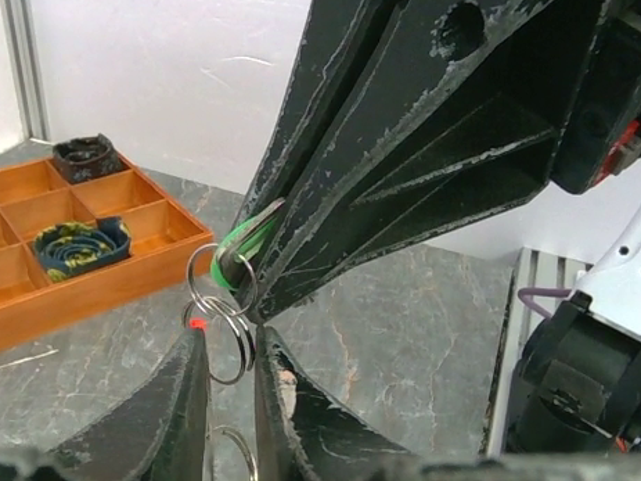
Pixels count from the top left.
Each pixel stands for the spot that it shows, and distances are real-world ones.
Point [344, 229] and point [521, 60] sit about 0.05 meters from each other.
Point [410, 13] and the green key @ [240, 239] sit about 0.06 meters from each other.
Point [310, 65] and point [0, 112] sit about 0.87 meters from each other.
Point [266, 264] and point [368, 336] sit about 0.47 meters from each other.
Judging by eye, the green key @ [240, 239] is 0.13 meters from the camera.
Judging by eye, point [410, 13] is 0.11 meters from the camera.
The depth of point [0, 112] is 0.83 meters.
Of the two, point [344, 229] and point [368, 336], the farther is point [368, 336].
